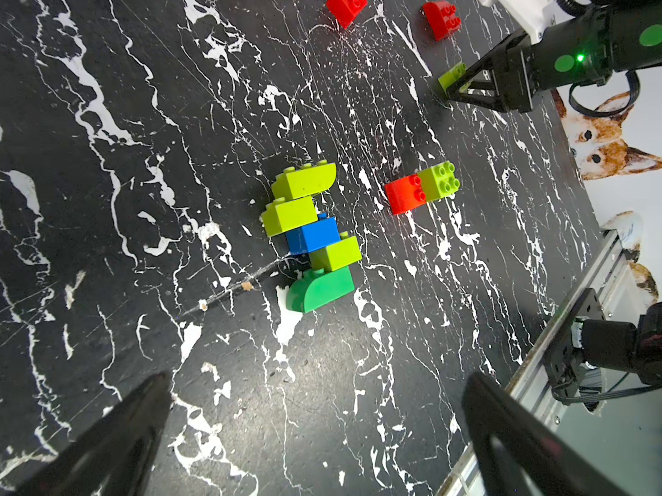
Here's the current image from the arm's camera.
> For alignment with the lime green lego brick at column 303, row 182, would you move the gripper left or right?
Left for the lime green lego brick at column 303, row 182.
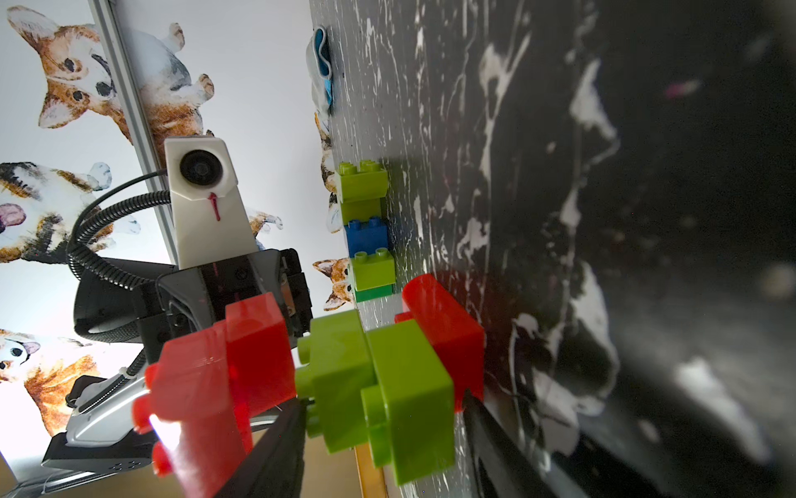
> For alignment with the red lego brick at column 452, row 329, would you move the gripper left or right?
Right for the red lego brick at column 452, row 329.
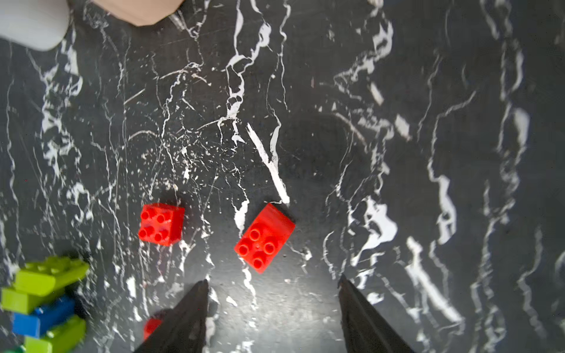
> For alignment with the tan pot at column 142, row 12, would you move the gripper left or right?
Left for the tan pot at column 142, row 12.
